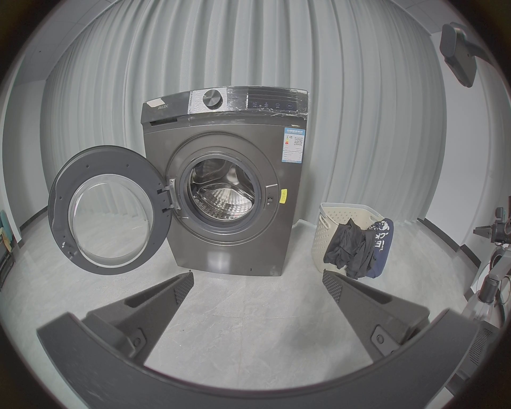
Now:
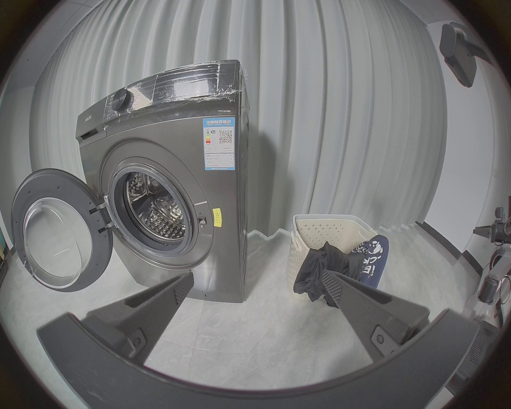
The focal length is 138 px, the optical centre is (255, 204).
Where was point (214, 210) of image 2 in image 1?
[282, 190]
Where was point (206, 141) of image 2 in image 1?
[285, 142]
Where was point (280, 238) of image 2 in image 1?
[302, 227]
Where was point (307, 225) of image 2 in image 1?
[329, 211]
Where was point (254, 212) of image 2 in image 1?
hidden
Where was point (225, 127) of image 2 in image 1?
[298, 135]
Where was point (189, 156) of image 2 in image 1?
[271, 151]
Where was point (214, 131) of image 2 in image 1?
[291, 137]
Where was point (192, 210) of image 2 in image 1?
[263, 190]
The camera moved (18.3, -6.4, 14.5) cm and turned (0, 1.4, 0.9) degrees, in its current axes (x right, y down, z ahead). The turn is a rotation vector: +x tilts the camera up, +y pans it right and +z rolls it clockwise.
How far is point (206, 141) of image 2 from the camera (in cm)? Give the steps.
Match in image 1: (285, 142)
Lens distortion: too large to triangulate
Estimated depth ≈ 26.4 cm
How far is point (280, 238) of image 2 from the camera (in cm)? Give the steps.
Match in image 1: (302, 227)
Lens distortion: small
Without the rotation = (302, 227) rotated by (0, -1.4, -0.9) degrees = (299, 226)
Parallax in x = 299 - 280 = 19 px
Pixels from centre = 299 - 255 = 44 px
Depth = (focal length * move right - pixels from centre * move ahead) / parallax = (138 * 18.3 - 44 * 14.5) / 19 = (2525.4 - 638) / 19 = 1887.4 / 19 = 99.3 cm
